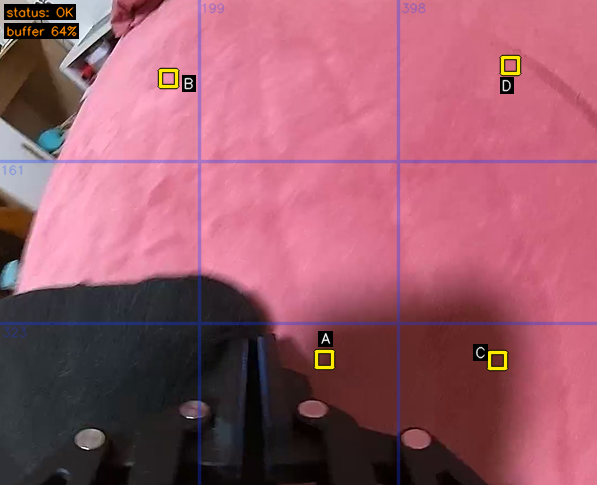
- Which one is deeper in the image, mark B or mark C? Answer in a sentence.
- Between mark C and mark B, the one lying at greater depth is mark B.
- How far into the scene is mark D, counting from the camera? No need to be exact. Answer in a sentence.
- The camera's distance to mark D comes out to 15 centimetres.
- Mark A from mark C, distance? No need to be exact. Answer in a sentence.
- A string stretched from mark A to mark C would measure 6 centimetres.
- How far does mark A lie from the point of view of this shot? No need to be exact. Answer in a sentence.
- Looking through the camera, mark A is about 11 centimetres away.
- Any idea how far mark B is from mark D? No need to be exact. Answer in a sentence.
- The Euclidean distance from mark B to mark D measures 31 centimetres.
